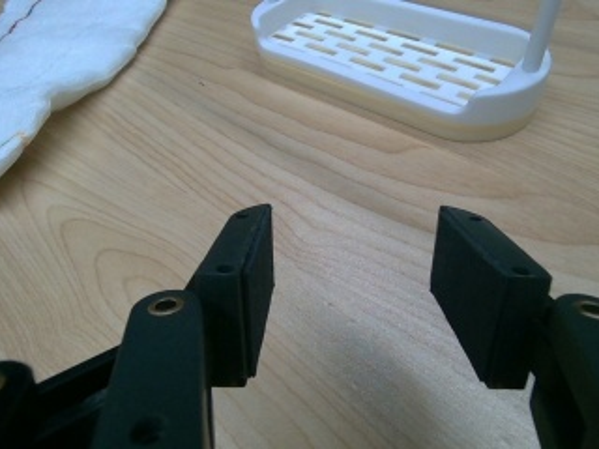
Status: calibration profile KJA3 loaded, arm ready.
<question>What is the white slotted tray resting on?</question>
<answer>A wood-grain surface</answer>
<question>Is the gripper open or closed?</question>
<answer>It is open</answer>
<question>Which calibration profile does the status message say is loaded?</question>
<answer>KJA3</answer>
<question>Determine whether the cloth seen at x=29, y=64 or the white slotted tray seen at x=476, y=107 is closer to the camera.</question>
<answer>The white slotted tray.</answer>
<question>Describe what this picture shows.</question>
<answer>Two black gripper fingers reach over a wood-grain surface, with a white slotted tray and part of a white cloth further back.</answer>
